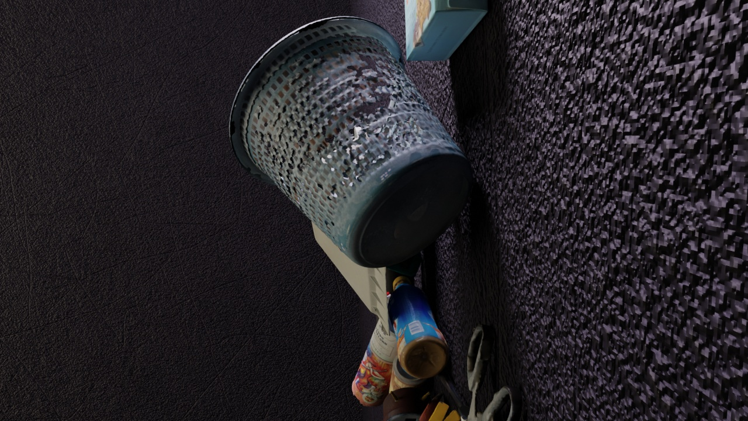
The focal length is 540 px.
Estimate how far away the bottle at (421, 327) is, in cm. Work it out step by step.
Edge pixels: (398, 277), (431, 377)
Actual size across the line of sight ≈ 15.2 cm
Size in pixels = √((431 − 398)² + (377 − 277)²) = 105 px
Depth = focal length × actual size ÷ size in pixels = 540 × 15.2 ÷ 105 = 78.2 cm
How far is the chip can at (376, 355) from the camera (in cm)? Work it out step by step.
Edge pixels: (387, 314), (357, 399)
Actual size across the line of sight ≈ 15.2 cm
Size in pixels = √((387 − 357)² + (399 − 314)²) = 90 px
Depth = focal length × actual size ÷ size in pixels = 540 × 15.2 ÷ 90 = 91.2 cm
